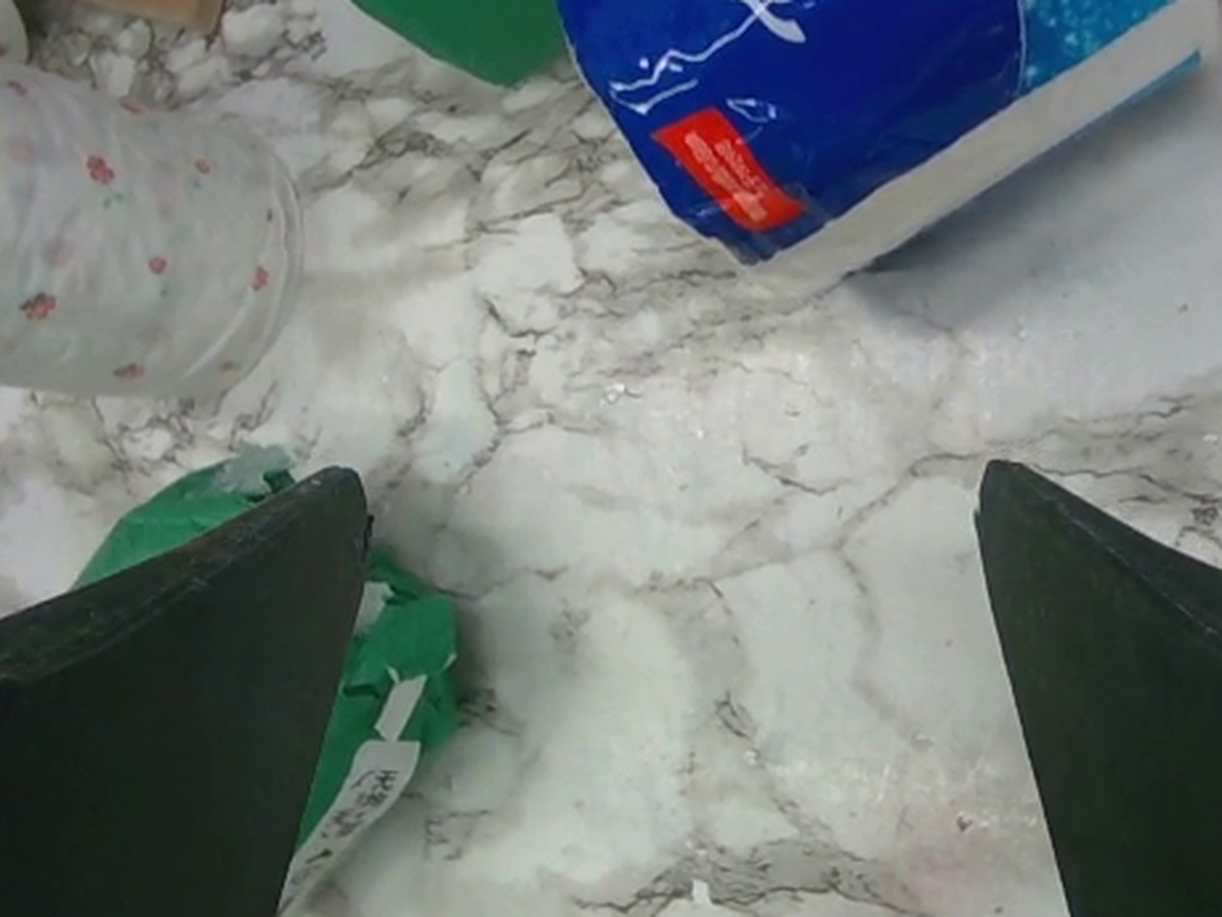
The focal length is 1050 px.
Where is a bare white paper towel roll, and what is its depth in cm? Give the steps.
Position in the image: (70, 240)
Edge pixels: (54, 389), (88, 90)
Size in pixels = sqrt((88 - 54)^2 + (389 - 90)^2) = 301 px
Physical size: about 10.2 cm
Distance from the camera = focal length * physical size / size in pixels = 1050 * 10.2 / 301 = 35.6 cm
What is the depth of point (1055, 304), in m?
0.267
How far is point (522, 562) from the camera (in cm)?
33.7
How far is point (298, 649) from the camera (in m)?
0.122
